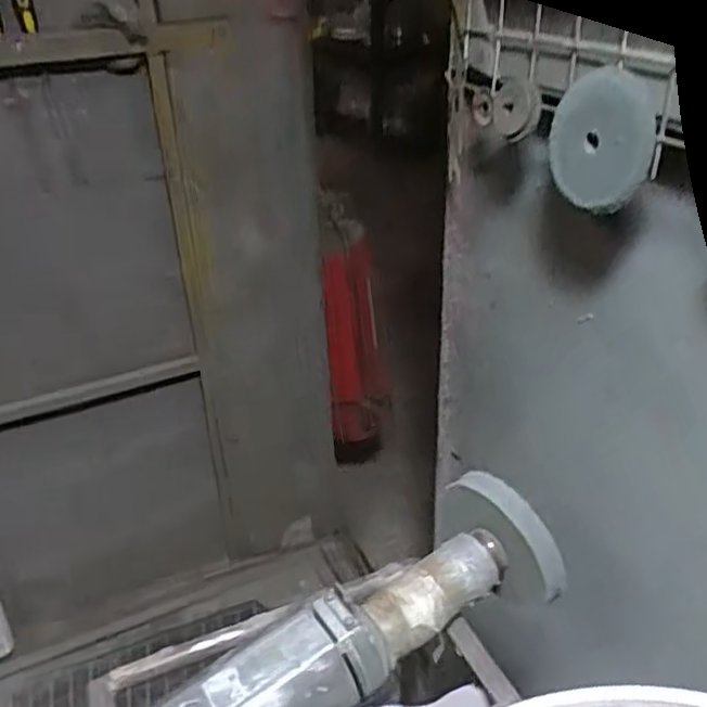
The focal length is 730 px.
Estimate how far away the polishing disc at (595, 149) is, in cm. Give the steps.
Opposite edges: (602, 66), (602, 213)
True size ≈ 12.4 cm
Apparent size = 213 − 66 = 147 px
Depth = focal length × true size / apparent size = 730 × 12.4 / 147 = 61.6 cm
